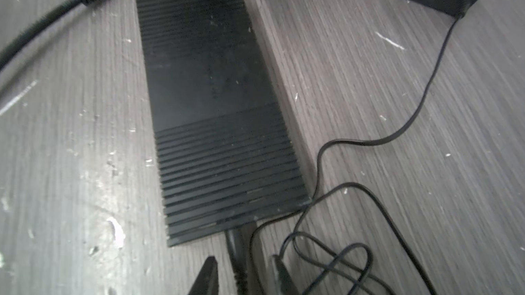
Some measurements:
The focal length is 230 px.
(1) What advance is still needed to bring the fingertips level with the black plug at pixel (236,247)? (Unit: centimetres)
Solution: 1.7 cm
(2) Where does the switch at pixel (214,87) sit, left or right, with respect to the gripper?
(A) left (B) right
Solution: A
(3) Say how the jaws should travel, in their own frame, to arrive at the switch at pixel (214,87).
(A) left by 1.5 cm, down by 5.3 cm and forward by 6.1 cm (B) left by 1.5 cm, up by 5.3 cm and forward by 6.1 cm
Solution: B
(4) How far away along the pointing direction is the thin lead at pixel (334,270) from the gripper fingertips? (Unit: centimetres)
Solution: 1.4 cm
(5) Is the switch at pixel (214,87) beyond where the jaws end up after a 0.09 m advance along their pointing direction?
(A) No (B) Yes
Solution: A
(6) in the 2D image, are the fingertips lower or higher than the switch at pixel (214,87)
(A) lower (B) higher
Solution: A
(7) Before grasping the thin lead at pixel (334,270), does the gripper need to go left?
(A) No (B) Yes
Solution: A
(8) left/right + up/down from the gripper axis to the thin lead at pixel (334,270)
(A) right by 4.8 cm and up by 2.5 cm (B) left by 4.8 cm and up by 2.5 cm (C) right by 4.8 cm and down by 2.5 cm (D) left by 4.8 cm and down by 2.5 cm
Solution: C
